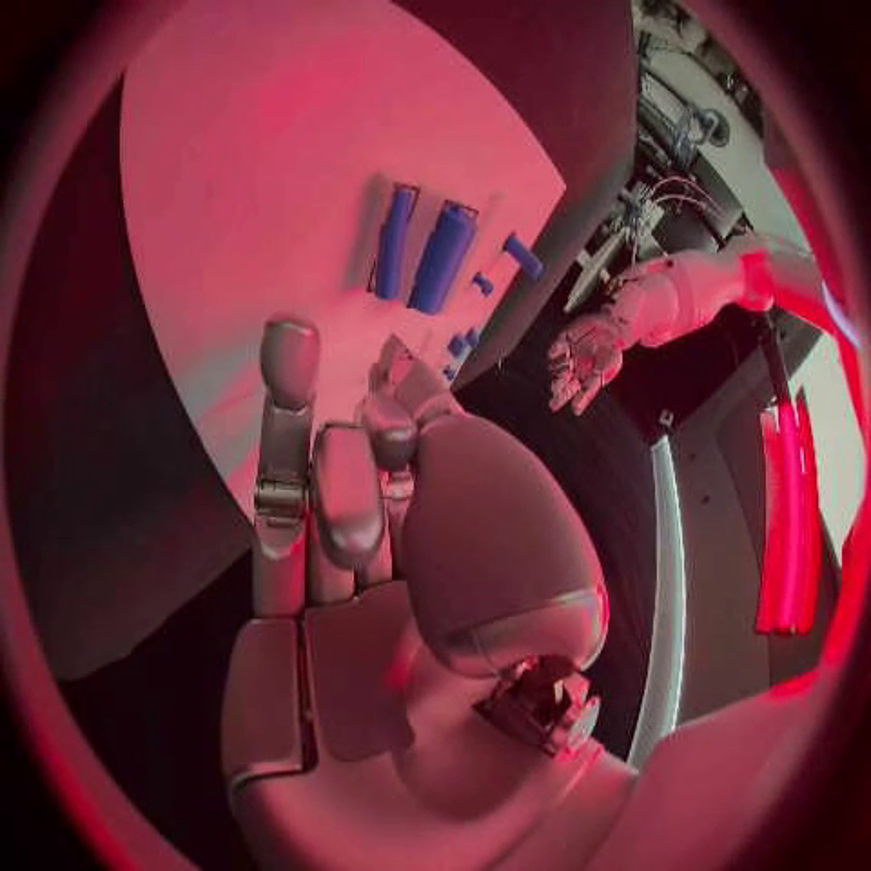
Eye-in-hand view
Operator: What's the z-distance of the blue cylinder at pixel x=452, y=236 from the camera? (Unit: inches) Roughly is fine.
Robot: That's 5 inches.
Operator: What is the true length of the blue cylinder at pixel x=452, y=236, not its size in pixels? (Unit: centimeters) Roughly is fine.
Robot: I'd guess 6 centimeters.
